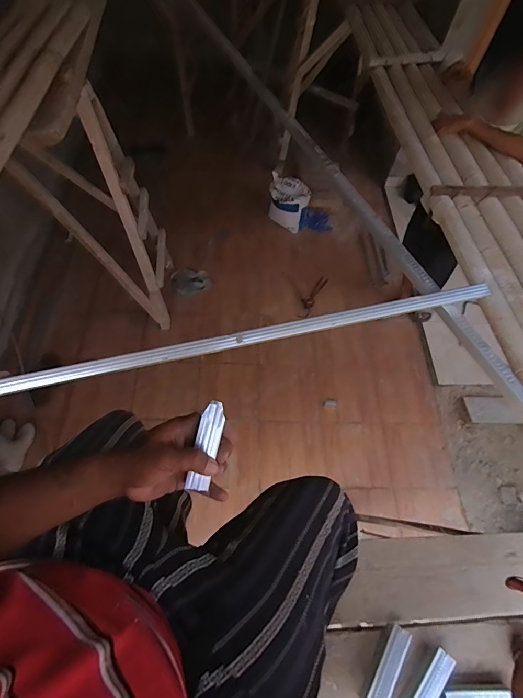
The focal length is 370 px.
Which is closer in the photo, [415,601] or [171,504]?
[415,601]

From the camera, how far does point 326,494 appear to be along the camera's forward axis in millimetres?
596

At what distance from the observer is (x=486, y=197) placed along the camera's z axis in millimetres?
1240

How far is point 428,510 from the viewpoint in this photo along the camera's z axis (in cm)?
206.9

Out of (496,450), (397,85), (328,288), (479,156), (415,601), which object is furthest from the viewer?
(328,288)

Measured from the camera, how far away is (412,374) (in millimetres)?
2440

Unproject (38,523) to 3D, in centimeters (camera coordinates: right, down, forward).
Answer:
(-24.1, 18.9, 40.5)

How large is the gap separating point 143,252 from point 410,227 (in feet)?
5.16

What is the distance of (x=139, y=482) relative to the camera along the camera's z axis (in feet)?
1.40

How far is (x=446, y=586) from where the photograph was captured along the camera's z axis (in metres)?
0.59

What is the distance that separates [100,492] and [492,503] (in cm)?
233.3

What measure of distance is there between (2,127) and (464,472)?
2.67 meters

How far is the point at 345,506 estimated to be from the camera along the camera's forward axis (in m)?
0.61

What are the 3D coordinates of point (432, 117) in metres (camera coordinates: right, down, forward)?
(0.684, -0.922, 1.494)

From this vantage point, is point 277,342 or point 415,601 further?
point 277,342

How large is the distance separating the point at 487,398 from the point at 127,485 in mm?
2478

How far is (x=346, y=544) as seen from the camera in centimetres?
59.3

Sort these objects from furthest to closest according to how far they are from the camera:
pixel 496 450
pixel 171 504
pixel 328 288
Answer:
pixel 328 288, pixel 496 450, pixel 171 504

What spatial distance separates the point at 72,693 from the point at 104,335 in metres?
2.30

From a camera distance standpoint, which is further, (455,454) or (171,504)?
(455,454)

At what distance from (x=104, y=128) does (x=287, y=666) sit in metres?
1.91

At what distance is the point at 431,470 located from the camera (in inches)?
87.09

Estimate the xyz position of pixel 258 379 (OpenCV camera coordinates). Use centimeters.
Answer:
(-2.2, 19.1, 237.6)
